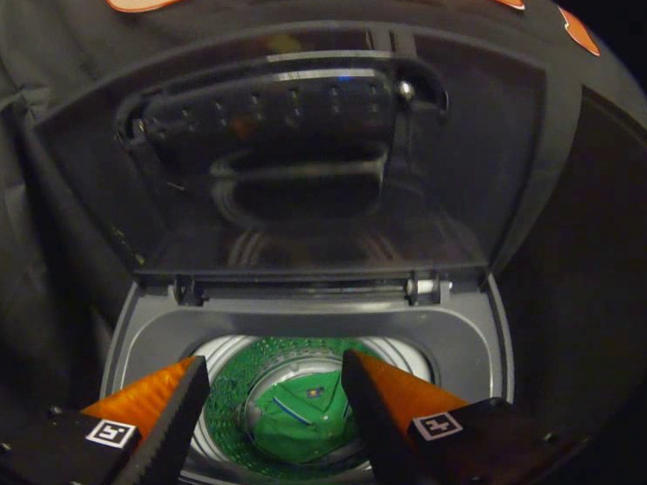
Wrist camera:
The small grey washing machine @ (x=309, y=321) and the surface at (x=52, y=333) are 552 mm apart.
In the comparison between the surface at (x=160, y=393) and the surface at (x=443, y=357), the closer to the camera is the surface at (x=160, y=393).
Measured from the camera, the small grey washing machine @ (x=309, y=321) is 238 mm away.
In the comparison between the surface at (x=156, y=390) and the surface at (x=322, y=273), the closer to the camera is the surface at (x=156, y=390).
